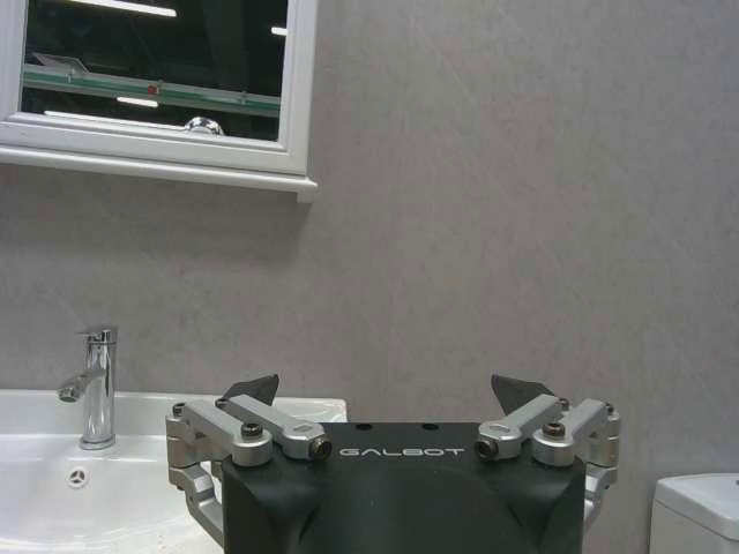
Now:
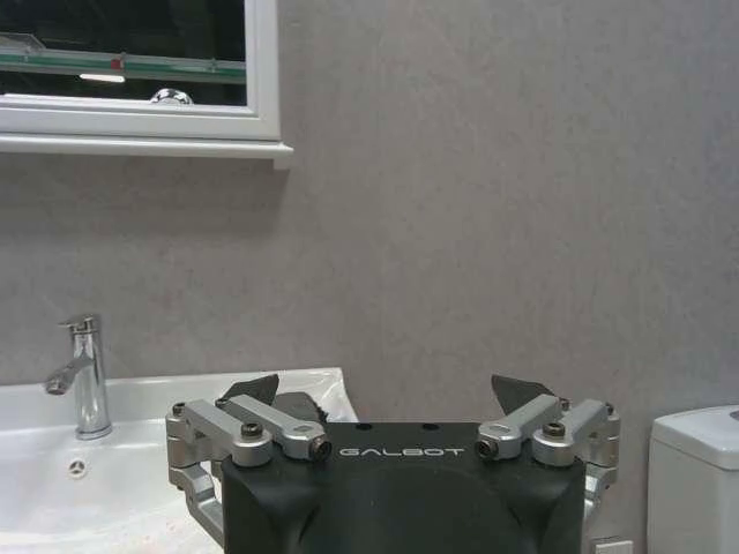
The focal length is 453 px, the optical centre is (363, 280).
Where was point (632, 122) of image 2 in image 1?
[645, 183]
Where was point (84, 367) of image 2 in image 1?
[97, 377]
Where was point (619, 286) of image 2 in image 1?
[626, 341]
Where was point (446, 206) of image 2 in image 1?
[459, 249]
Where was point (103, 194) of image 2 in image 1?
[133, 213]
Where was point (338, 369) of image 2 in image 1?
[342, 401]
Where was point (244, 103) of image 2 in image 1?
[274, 138]
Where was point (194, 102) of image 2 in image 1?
[224, 132]
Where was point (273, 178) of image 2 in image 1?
[295, 210]
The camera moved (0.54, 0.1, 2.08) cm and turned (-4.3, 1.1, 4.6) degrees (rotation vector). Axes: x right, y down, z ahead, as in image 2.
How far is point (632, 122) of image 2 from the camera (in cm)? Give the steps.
Same point in image 1: (645, 183)
Lens distortion: small
Without the rotation = (645, 183) rotated by (4.3, -1.1, -4.6) degrees = (629, 126)
Parallax in y = 126 − 122 = 4 px, too small to triangulate
Depth ≈ 93.7 cm
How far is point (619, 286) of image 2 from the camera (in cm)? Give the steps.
Same point in image 1: (626, 341)
Lens distortion: small
Without the rotation = (626, 341) rotated by (4.3, -1.1, -4.6) degrees = (616, 286)
Parallax in x = 616 − 619 = -3 px, too small to triangulate
Depth ≈ 95.2 cm
